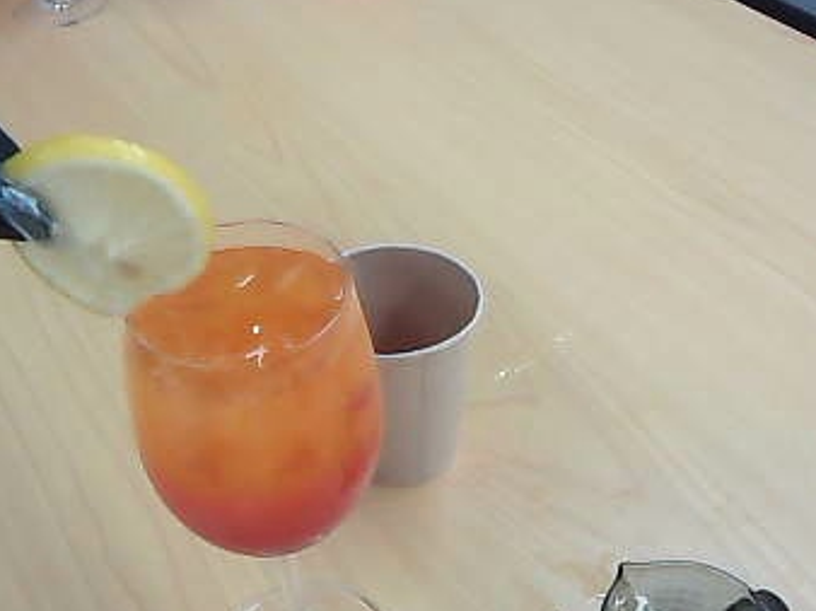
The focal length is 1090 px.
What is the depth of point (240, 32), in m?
0.855
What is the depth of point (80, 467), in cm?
52.7
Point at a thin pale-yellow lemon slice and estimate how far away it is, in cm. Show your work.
Location: (112, 218)
Opposite edges: (23, 257), (187, 175)
Size in the image = √((187 − 23)² + (257 − 175)²) = 183 px
Actual size ≈ 4.8 cm
Depth = focal length × actual size / size in the image = 1090 × 4.8 / 183 = 28.6 cm
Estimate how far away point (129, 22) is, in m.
0.879
